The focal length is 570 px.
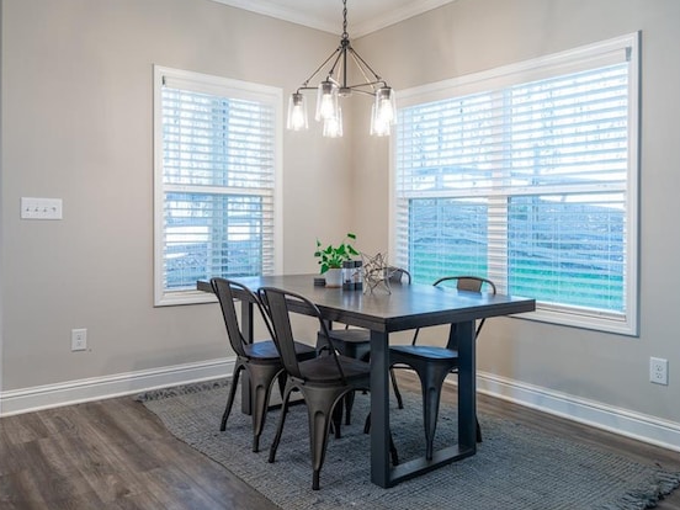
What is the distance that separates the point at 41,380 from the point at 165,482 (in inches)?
57.0

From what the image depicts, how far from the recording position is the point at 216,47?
4066mm

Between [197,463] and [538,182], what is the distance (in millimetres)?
2464

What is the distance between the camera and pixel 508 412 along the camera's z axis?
133 inches

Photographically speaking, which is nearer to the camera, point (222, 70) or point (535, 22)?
point (535, 22)

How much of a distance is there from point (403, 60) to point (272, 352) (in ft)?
8.42

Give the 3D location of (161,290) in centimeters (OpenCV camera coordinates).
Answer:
(-120, 24, 388)

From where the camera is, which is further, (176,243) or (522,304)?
(176,243)

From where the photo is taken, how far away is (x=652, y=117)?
9.47ft

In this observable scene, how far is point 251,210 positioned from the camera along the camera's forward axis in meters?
4.36

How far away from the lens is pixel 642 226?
9.65 feet

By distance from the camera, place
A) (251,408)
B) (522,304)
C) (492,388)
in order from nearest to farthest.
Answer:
(522,304) < (251,408) < (492,388)

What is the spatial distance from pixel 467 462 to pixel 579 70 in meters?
2.20

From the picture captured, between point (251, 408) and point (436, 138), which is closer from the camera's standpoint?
point (251, 408)

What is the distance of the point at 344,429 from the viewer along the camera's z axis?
3074 millimetres

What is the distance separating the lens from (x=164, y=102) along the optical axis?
3.86 m

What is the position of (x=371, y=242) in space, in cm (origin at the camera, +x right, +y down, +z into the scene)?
(26, -11, 470)

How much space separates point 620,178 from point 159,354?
9.99ft

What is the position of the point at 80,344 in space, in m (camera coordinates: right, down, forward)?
(-1.61, 0.55, 3.56)

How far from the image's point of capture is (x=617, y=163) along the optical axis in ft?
10.0

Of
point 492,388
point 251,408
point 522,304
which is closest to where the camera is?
point 522,304

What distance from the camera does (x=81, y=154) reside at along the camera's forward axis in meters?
3.52

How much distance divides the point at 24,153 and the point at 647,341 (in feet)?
11.8
